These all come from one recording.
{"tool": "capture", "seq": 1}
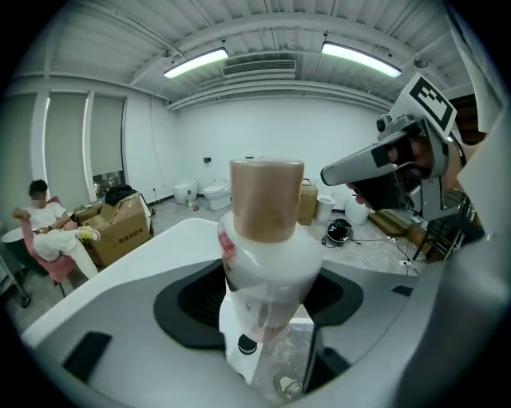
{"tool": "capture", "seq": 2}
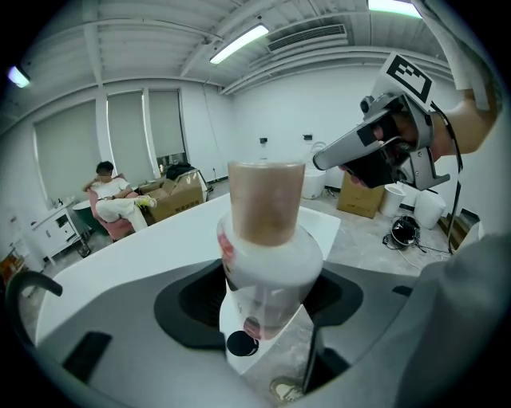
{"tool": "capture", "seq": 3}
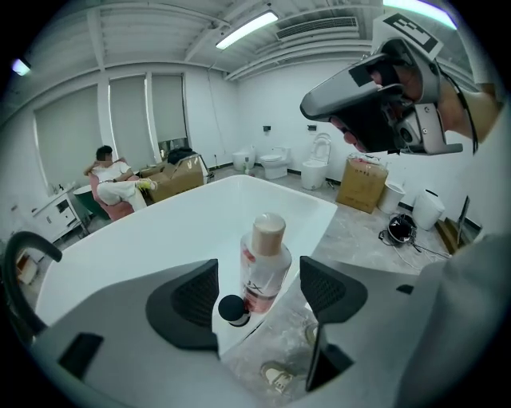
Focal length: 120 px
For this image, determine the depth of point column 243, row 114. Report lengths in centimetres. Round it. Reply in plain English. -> The range from the camera to point column 243, row 114 is 290 centimeters.
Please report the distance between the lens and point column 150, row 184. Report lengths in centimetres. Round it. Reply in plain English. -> Looking through the camera, point column 150, row 184 is about 102 centimeters away.
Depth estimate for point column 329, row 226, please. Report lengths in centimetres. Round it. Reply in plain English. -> The image puts point column 329, row 226 at a depth of 121 centimeters.
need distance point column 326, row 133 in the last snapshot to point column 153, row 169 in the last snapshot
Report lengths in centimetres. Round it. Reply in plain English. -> The distance separating point column 326, row 133 in the last snapshot and point column 153, row 169 in the last snapshot is roughly 305 centimeters.
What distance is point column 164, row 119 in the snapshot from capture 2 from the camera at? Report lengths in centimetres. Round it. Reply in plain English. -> The z-distance from the camera to point column 164, row 119 in the snapshot from capture 2 is 193 centimeters.
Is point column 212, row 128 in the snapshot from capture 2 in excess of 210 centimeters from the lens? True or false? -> True.
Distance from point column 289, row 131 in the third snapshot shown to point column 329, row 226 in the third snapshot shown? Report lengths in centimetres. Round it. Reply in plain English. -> The real-world distance between point column 329, row 226 in the third snapshot shown and point column 289, row 131 in the third snapshot shown is approximately 220 centimeters.
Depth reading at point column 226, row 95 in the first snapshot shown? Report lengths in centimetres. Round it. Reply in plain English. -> Along the camera's viewing axis, point column 226, row 95 in the first snapshot shown is 215 centimeters out.
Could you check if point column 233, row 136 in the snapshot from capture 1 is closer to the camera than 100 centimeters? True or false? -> False.
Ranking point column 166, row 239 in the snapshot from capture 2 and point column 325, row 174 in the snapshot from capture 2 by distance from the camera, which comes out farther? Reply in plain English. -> Between point column 166, row 239 in the snapshot from capture 2 and point column 325, row 174 in the snapshot from capture 2, the object deeper in the scene is point column 325, row 174 in the snapshot from capture 2.
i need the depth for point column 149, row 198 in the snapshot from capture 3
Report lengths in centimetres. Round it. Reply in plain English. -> Point column 149, row 198 in the snapshot from capture 3 is at a depth of 126 centimeters.
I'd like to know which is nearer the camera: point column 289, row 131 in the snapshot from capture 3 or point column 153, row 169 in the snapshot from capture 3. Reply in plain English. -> For point column 289, row 131 in the snapshot from capture 3 versus point column 153, row 169 in the snapshot from capture 3, closer to the camera is point column 153, row 169 in the snapshot from capture 3.
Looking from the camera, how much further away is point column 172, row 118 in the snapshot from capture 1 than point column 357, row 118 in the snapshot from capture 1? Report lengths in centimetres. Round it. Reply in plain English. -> How much farther point column 172, row 118 in the snapshot from capture 1 is than point column 357, row 118 in the snapshot from capture 1 from the camera: 67 centimeters.
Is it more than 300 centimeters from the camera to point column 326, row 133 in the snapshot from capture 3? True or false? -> False.
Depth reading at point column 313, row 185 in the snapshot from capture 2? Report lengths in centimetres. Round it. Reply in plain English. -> Measured from the camera, point column 313, row 185 in the snapshot from capture 2 is 187 centimeters away.
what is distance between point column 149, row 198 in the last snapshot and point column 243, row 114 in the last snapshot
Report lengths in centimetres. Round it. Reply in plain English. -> Going straight from point column 149, row 198 in the last snapshot to point column 243, row 114 in the last snapshot covers 309 centimeters.
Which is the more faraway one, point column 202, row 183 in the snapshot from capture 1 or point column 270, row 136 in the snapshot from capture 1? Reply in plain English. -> Comparing how far point column 202, row 183 in the snapshot from capture 1 and point column 270, row 136 in the snapshot from capture 1 are from the camera, the farther is point column 202, row 183 in the snapshot from capture 1.
